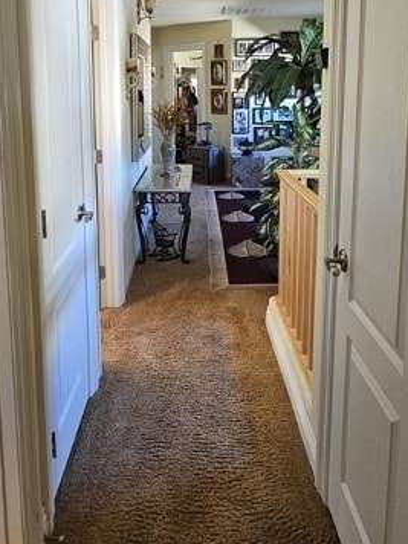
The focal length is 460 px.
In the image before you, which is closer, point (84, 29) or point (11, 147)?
point (11, 147)

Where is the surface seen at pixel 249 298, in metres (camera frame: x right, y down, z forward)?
(0.32, 0.14, 3.40)

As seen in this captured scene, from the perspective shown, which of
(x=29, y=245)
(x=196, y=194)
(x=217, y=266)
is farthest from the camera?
(x=196, y=194)

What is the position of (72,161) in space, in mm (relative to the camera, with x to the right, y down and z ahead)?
(-532, -457, 1791)

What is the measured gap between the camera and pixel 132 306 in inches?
128

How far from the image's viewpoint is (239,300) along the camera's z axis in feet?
11.1

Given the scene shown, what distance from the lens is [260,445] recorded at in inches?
84.0

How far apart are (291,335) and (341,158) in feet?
4.34

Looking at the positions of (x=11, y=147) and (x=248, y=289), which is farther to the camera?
(x=248, y=289)

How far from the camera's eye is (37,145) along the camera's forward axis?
1367 millimetres

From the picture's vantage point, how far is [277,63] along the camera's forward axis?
310cm

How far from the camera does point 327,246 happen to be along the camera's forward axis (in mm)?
1580

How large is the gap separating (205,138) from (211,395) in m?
5.62

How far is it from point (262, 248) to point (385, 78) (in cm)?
327

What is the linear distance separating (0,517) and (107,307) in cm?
177

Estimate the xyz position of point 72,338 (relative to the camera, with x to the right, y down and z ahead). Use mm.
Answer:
(-538, 237, 1988)

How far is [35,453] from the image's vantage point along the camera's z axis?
5.08ft

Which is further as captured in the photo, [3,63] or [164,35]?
[164,35]

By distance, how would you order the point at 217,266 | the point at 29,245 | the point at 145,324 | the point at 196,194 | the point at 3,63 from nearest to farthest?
the point at 3,63
the point at 29,245
the point at 145,324
the point at 217,266
the point at 196,194

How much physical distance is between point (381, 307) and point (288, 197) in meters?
1.43

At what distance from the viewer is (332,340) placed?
1629 mm

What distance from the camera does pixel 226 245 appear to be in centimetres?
446

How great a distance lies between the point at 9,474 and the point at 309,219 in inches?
57.9
